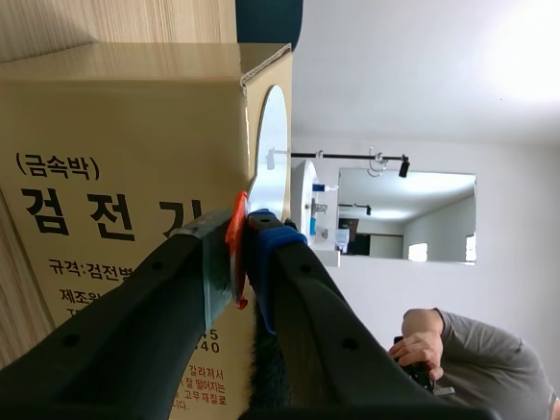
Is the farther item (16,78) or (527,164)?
(527,164)

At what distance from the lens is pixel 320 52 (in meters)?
1.651

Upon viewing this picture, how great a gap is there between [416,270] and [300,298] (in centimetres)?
253.6

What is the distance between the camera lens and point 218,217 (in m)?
0.113

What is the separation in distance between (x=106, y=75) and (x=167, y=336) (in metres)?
0.086

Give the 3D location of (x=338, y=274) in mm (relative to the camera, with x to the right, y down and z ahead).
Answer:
(390, 429, 2505)

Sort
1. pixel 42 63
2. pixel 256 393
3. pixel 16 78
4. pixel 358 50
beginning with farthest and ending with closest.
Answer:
pixel 358 50
pixel 256 393
pixel 42 63
pixel 16 78

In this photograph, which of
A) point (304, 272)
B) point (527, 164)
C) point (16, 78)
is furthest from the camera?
point (527, 164)

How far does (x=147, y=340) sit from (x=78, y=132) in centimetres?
8.4

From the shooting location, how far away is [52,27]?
0.551 feet

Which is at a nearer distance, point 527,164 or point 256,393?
point 256,393

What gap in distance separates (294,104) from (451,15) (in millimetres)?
967

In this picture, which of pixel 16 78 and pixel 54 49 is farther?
pixel 54 49

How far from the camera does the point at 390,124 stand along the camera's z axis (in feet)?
7.542

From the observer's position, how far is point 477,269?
2351mm

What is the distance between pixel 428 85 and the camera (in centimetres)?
181.6

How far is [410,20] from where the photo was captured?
1.399 meters

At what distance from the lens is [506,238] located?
7.681 feet

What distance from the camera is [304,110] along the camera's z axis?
220.9cm

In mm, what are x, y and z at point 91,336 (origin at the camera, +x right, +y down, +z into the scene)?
(-32, 21, 62)

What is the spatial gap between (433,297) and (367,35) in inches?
65.29

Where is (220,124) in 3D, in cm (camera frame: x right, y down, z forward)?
(-1.8, -2.6, 11.4)

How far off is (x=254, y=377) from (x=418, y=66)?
5.888 ft
